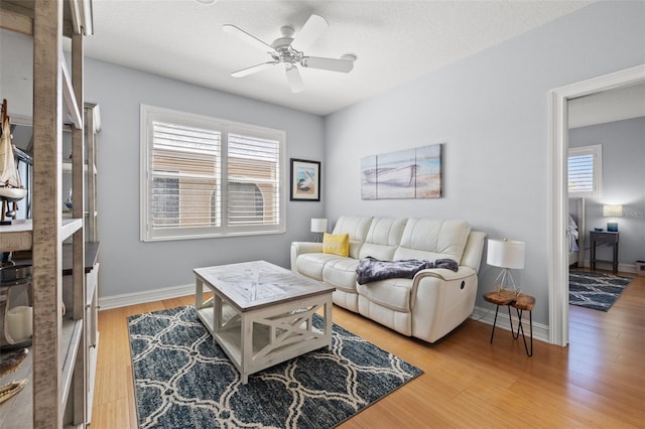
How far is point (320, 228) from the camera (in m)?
4.508
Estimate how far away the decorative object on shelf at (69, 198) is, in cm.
242.2
